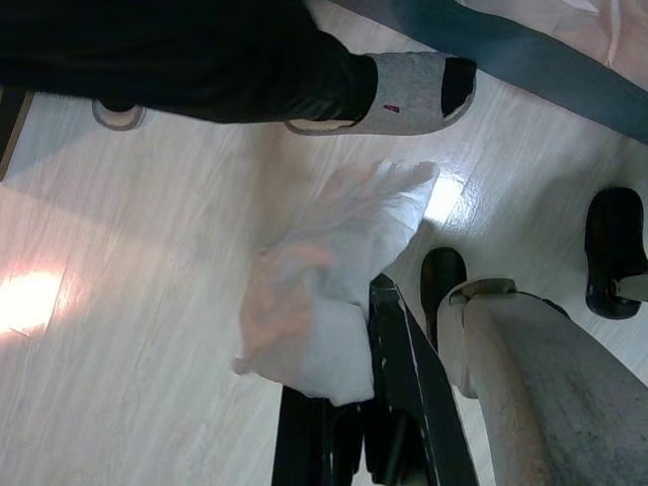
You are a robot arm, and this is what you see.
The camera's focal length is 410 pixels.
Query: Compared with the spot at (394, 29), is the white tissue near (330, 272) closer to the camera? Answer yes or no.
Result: Yes
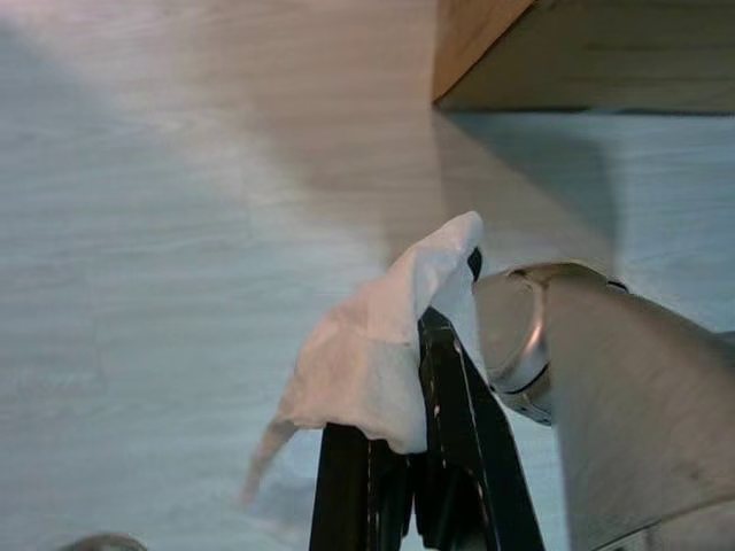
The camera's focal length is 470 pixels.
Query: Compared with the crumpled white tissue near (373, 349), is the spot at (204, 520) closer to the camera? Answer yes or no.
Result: No
